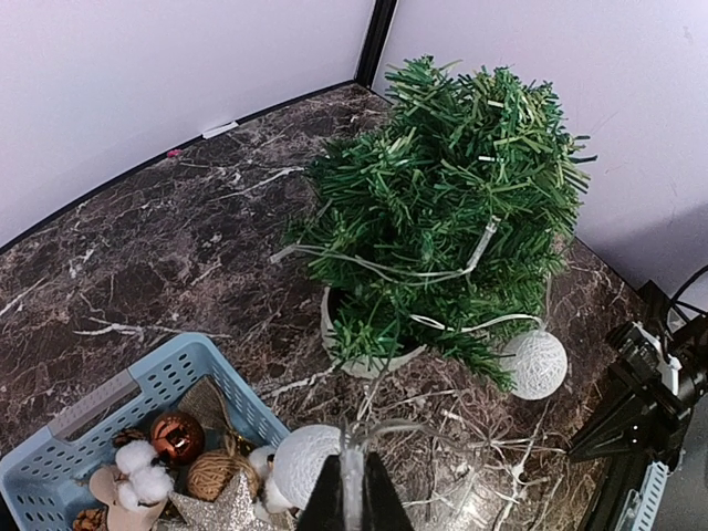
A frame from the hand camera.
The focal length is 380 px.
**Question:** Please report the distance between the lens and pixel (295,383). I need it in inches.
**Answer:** about 13.6 inches

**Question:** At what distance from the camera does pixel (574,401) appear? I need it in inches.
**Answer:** about 15.2 inches

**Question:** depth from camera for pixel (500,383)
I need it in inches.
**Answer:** about 8.8 inches

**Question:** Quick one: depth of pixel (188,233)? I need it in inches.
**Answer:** about 16.5 inches

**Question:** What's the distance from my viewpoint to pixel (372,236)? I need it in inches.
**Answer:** about 7.5 inches

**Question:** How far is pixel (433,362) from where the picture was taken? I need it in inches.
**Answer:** about 15.2 inches

